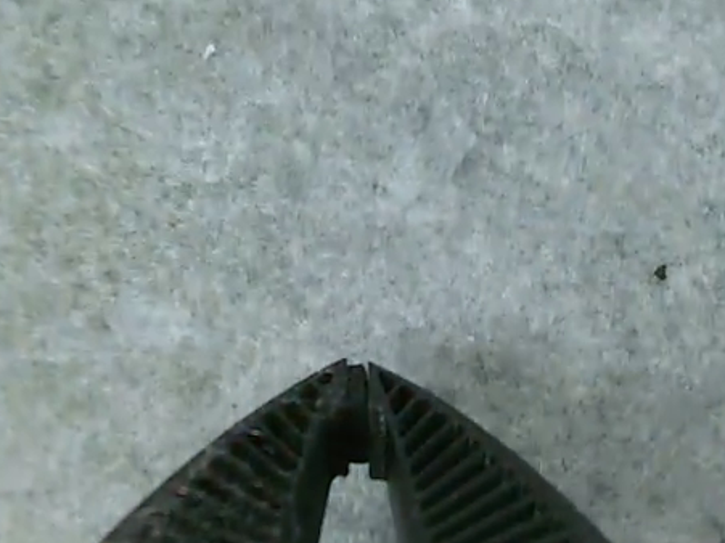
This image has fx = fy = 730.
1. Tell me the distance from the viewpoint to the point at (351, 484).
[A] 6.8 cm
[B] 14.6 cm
B
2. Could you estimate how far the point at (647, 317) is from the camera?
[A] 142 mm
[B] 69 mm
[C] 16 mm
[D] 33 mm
A
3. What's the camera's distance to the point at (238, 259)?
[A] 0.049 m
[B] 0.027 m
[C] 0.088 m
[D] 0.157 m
D
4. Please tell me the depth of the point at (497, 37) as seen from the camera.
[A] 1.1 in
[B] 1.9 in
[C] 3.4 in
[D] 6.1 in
D
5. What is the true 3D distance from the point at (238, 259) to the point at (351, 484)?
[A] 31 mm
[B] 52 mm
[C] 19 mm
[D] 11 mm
B
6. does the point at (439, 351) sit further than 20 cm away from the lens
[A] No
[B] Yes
A
